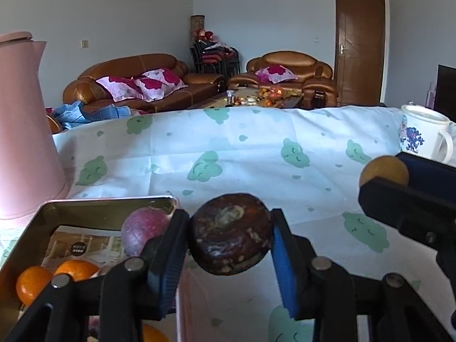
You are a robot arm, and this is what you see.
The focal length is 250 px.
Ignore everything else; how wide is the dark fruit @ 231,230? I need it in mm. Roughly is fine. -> 36 millimeters
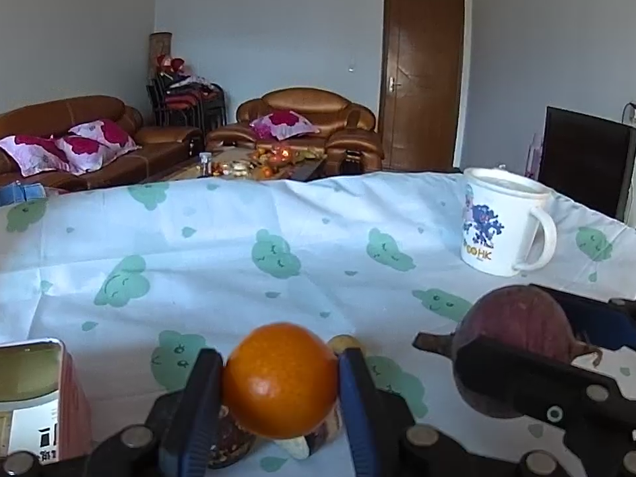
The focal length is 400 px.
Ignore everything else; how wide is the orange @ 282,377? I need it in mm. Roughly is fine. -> 33 millimeters
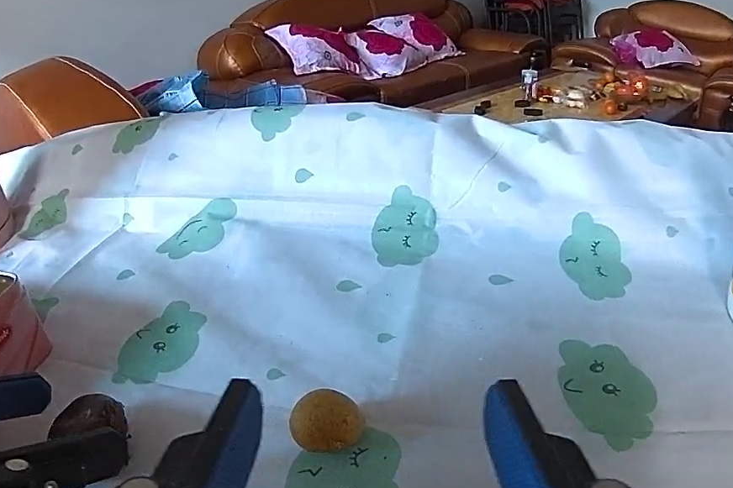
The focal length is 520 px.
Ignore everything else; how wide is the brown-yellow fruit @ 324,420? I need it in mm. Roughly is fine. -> 28 millimeters
